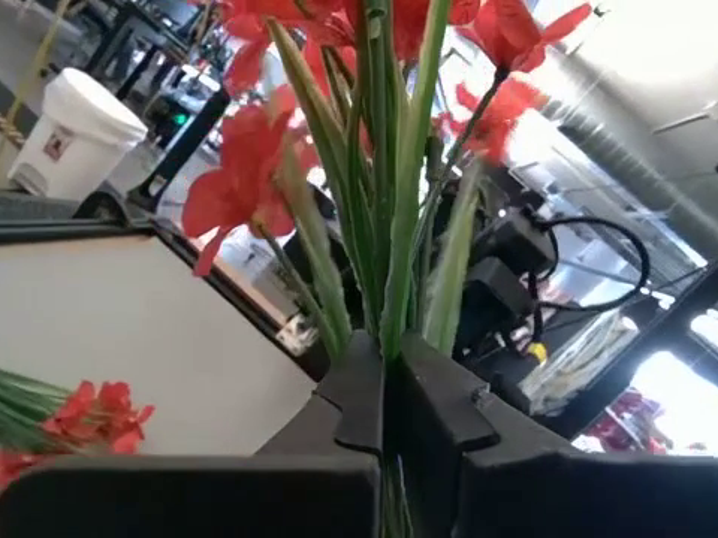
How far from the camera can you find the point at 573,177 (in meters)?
4.539

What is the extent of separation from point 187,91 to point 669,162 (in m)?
4.076

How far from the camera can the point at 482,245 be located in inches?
17.13

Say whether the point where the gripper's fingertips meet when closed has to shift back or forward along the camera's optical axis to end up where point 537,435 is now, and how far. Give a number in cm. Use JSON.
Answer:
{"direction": "back", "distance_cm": 4.8}

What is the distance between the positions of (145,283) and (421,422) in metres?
0.663

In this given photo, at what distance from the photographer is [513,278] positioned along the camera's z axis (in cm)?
39.6

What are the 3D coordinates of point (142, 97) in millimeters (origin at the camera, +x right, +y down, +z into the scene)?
(-1839, -1456, 4028)

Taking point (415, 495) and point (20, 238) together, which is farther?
point (20, 238)

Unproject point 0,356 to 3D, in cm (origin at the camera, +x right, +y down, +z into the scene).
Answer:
(-30.1, 7.4, 38.8)

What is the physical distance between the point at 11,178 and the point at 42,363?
2462 mm

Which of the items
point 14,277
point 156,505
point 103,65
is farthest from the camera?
point 103,65

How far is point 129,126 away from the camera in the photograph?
7.557 ft

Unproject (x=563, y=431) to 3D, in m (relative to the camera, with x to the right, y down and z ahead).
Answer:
(0.323, 0.258, 0.779)

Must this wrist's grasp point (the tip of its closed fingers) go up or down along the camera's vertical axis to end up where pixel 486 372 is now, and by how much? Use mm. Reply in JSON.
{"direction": "down", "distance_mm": 64}

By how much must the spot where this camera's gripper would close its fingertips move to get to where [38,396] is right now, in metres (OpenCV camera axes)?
(-0.250, 0.078, 0.245)

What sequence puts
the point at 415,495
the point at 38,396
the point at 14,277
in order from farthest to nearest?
1. the point at 14,277
2. the point at 38,396
3. the point at 415,495

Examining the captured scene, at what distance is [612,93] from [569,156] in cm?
61.4

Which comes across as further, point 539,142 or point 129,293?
point 539,142

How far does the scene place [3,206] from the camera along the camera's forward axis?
3.404ft

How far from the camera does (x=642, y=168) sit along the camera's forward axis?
414.0 cm

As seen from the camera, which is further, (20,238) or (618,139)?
(618,139)

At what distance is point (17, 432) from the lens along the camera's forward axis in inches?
12.95

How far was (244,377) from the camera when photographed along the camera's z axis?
65.5cm

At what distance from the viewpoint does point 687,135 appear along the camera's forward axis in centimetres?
383.0

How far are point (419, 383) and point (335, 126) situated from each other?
0.219ft

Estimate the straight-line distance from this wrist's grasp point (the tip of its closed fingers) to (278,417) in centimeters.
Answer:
56.9

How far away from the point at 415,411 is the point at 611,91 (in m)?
4.755
